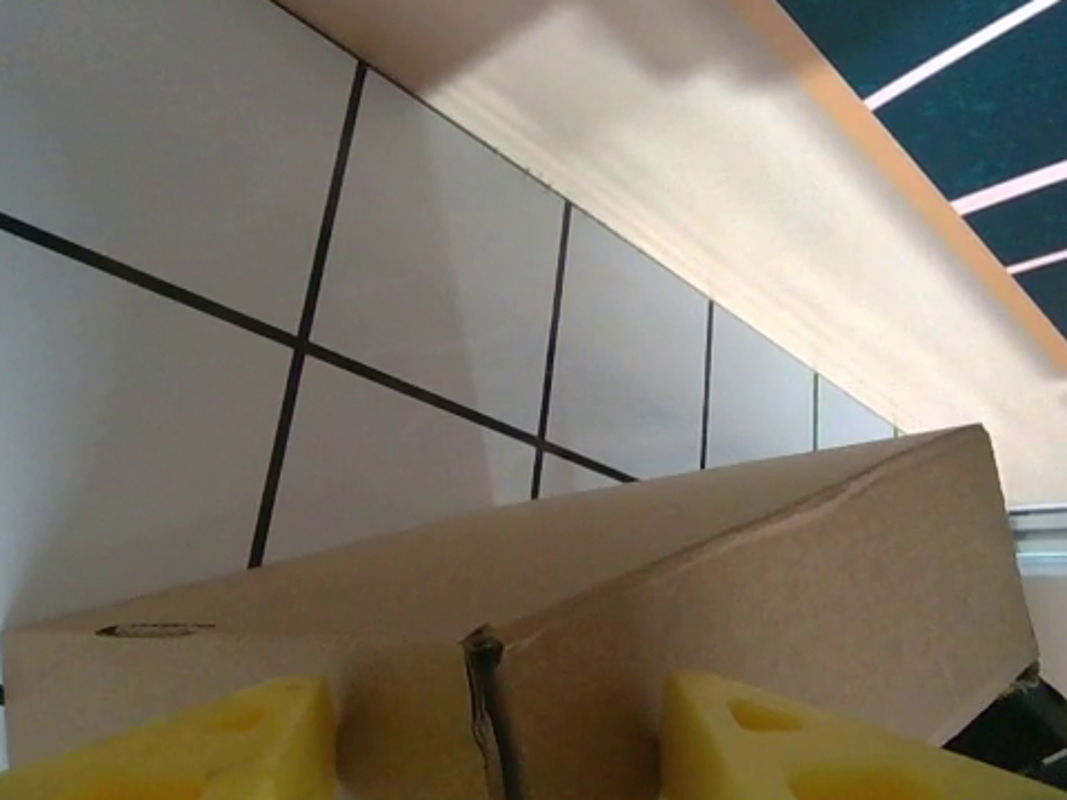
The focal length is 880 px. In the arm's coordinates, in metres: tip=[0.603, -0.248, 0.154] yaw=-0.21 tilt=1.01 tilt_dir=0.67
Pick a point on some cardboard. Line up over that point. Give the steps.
Cardboard: at (499, 645)
Where the gripper would land: (491, 713)
Gap right in the picture ~ -0.010 m
Gap up in the picture ~ 0.008 m
Picture right, in the arm's axes = (cos(yaw), sin(yaw)) = (cos(-0.21), sin(-0.21)) = (0.978, -0.208)
Picture up, in the arm's axes = (-sin(yaw), cos(yaw)) = (0.208, 0.978)
Move = gap right * picture right + gap up * picture up = -0.010 * (0.978, -0.208) + 0.008 * (0.208, 0.978) = (-0.008, 0.010) m
Target = tip + move = (0.603, -0.248) + (-0.008, 0.010) = (0.595, -0.238) m
Length of the move = sqrt((-0.008)**2 + 0.010**2) = 0.013 m
Lined up before moving (within 0.02 m)? 0.013 < 0.02, so yes
